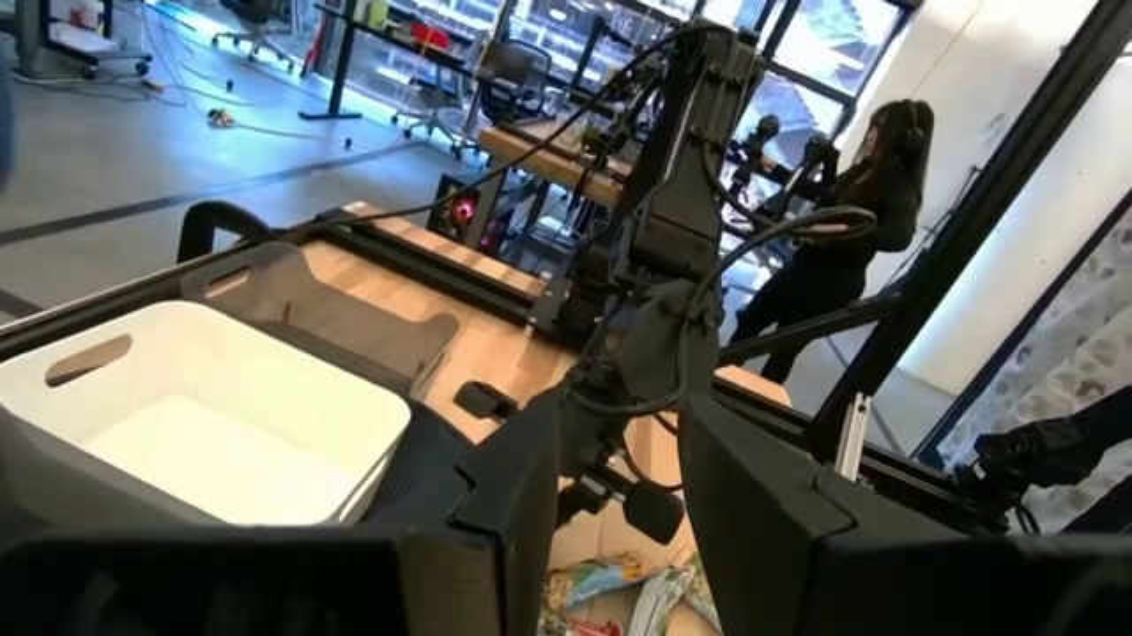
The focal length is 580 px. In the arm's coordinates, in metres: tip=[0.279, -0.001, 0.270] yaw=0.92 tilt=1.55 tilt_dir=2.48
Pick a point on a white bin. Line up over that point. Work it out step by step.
White bin: pixel (214, 431)
Where the gripper would land: below the picture
Error right in the picture ≈ -0.184 m
Error up in the picture ≈ 0.262 m
Picture right, in the arm's axes = (cos(yaw), sin(yaw)) = (cos(0.92), sin(0.92)) = (0.606, 0.796)
Picture up, in the arm's axes = (-sin(yaw), cos(yaw)) = (-0.796, 0.606)
Move = error right * picture right + error up * picture up = -0.184 * (0.606, 0.796) + 0.262 * (-0.796, 0.606) = (-0.320, 0.012) m
Target = tip + move = (0.279, -0.001) + (-0.320, 0.012) = (-0.041, 0.011) m
Length of the move = sqrt((-0.320)^2 + 0.012^2) = 0.320 m
Lined up before moving (within 0.02 m)? 0.320 >= 0.02, so no
